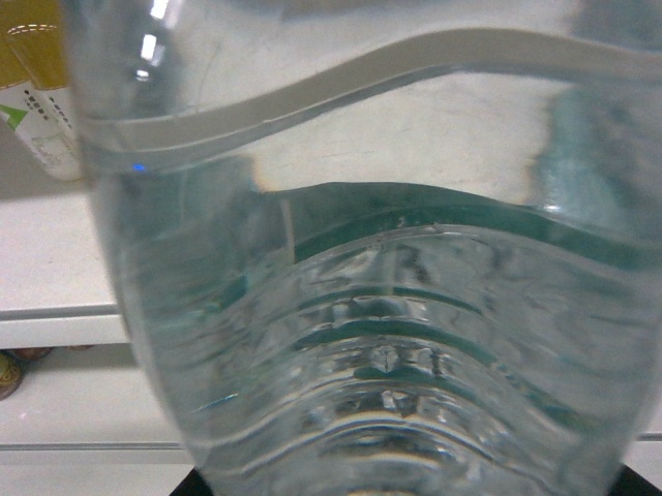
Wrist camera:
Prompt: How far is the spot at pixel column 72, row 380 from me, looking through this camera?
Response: It's about 60.5 cm away.

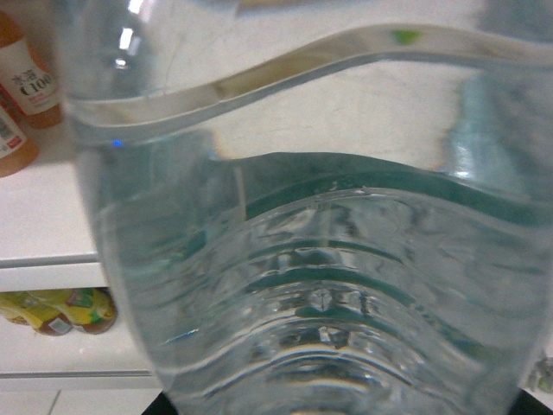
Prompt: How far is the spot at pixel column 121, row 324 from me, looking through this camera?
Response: It's about 59.2 cm away.

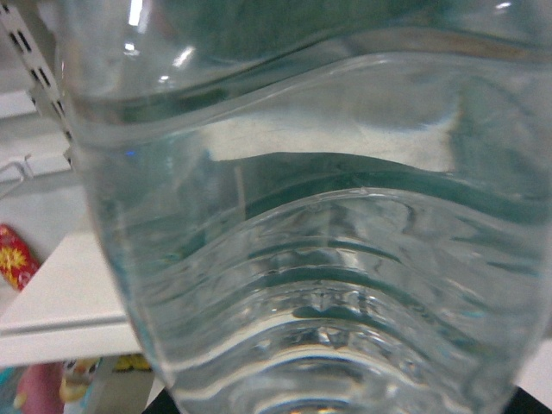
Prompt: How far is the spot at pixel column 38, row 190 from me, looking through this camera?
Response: It's about 61.0 cm away.

